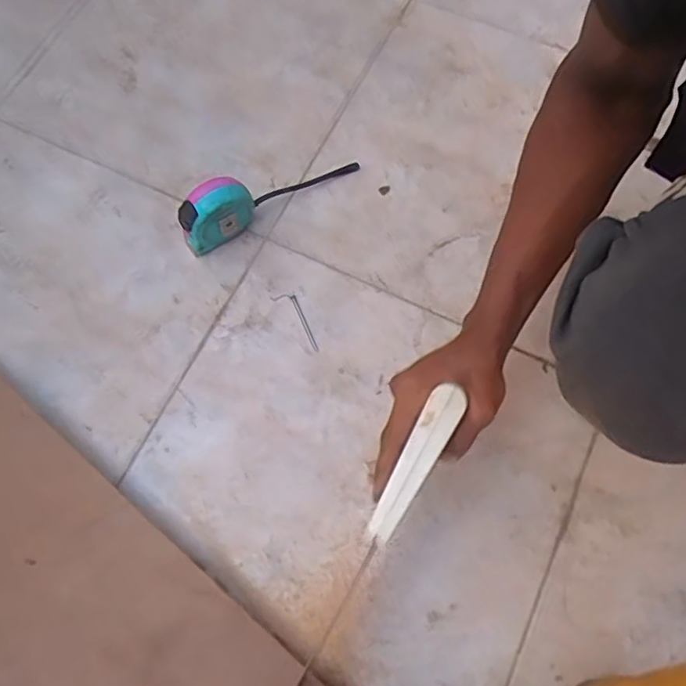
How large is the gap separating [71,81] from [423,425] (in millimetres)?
645

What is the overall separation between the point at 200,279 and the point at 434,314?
26.1 cm

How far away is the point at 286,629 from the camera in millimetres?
533

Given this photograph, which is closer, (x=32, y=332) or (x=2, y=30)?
(x=32, y=332)

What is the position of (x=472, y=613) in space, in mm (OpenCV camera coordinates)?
(116, 242, 534)

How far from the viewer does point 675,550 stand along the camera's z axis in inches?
21.37

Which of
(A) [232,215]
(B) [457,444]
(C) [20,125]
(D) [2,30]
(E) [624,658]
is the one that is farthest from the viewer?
(D) [2,30]

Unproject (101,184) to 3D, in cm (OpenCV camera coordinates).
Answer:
(-28.7, -18.8, 67.5)

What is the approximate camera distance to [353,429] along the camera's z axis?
586mm

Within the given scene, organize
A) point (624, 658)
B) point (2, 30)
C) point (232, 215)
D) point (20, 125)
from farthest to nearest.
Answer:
point (2, 30)
point (20, 125)
point (232, 215)
point (624, 658)

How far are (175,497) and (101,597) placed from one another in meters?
0.133

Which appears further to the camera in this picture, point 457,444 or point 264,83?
point 264,83

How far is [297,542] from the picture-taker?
556mm

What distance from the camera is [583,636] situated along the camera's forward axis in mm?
526

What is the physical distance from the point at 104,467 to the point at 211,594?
0.569 feet

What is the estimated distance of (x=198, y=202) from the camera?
0.592 meters

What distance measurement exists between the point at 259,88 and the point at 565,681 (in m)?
0.711

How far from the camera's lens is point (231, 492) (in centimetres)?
57.0

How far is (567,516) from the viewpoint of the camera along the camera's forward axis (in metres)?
0.557

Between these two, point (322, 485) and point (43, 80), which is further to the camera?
point (43, 80)

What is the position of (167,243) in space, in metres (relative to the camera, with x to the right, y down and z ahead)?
(-0.203, -0.116, 0.664)

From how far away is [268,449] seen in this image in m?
0.578

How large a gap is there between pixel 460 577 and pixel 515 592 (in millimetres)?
51
